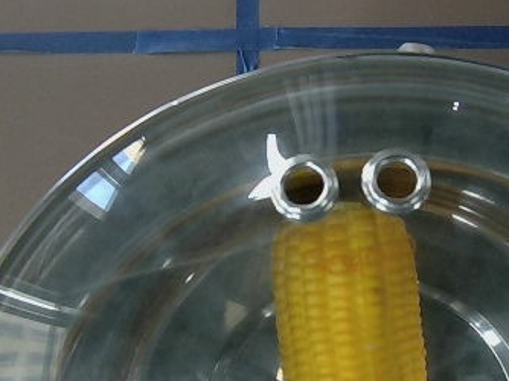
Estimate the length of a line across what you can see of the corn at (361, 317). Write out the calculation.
Real size ≈ 4.9 cm
Endpoints: (277, 327), (419, 311)
Size in the image = √((419 − 277)² + (327 − 311)²) = 143 px
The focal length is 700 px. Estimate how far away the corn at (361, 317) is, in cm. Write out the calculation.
Distance = focal length × real size / size in the image = 700 × 4.9 / 143 = 24.0 cm
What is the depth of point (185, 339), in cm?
26.6
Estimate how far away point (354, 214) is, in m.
0.227
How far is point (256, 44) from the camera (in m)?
0.318
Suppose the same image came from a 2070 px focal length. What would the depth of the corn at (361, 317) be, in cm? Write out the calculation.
Distance = focal length × real size / size in the image = 2070 × 4.9 / 143 = 70.9 cm
